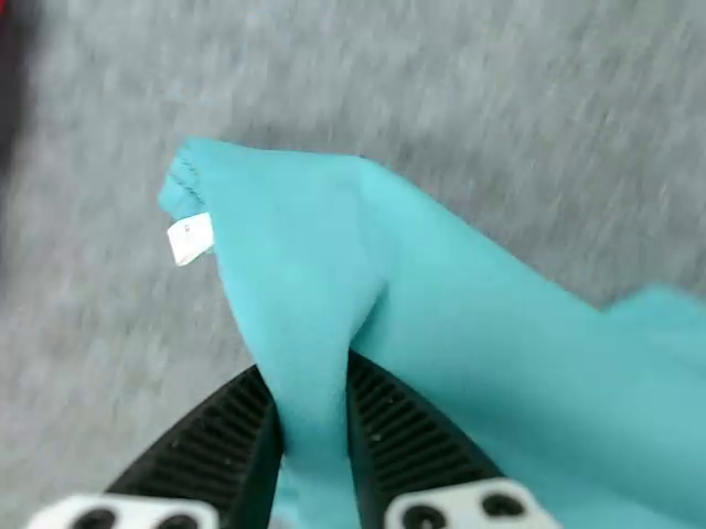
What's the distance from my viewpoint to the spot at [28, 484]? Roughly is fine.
approx. 20 cm
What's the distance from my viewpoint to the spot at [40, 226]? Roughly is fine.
approx. 17 cm
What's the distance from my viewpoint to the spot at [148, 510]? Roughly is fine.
approx. 7 cm
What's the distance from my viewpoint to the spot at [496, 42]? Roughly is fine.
approx. 16 cm
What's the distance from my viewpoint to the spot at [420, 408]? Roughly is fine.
approx. 10 cm
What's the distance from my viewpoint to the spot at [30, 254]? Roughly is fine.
approx. 18 cm
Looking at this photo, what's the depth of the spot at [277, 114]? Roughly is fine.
approx. 16 cm
